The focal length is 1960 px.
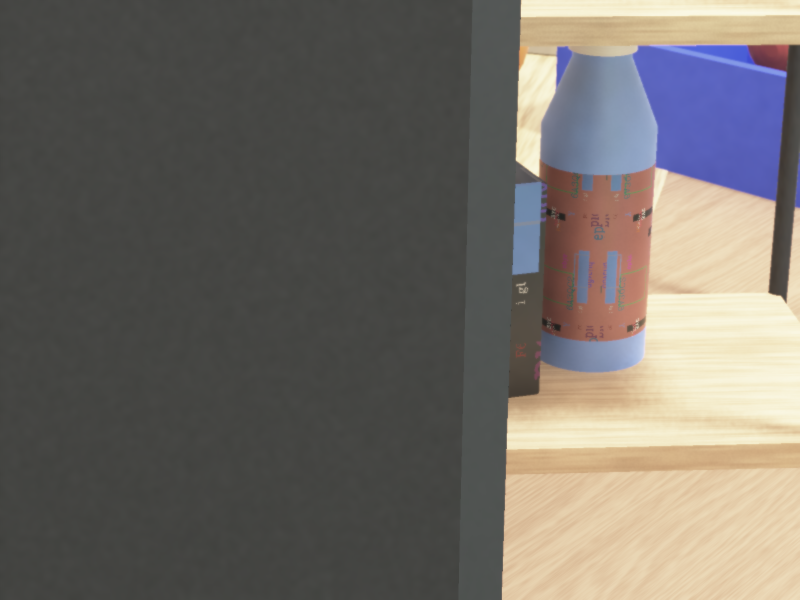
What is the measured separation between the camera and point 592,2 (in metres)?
0.766

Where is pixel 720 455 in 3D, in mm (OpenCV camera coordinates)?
(133, 64, 813)

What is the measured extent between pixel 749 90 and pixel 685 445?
15.45 inches

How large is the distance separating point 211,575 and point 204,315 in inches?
2.98

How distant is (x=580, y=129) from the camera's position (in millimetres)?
845

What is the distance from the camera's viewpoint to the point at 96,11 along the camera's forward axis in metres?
0.496

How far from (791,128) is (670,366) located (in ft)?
0.465

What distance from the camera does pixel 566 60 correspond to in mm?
1246

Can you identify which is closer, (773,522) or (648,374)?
(773,522)

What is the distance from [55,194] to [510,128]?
0.139 meters

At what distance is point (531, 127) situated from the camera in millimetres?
1295

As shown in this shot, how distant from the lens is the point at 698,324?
0.938m

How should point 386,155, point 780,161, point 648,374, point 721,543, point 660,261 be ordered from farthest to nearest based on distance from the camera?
point 660,261, point 780,161, point 648,374, point 721,543, point 386,155

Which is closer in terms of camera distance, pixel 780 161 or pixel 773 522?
pixel 773 522

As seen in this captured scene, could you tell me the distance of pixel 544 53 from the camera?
1478mm

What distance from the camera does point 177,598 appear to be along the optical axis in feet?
1.780

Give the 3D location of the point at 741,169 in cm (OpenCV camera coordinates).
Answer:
(20.3, -7.8, 116.5)
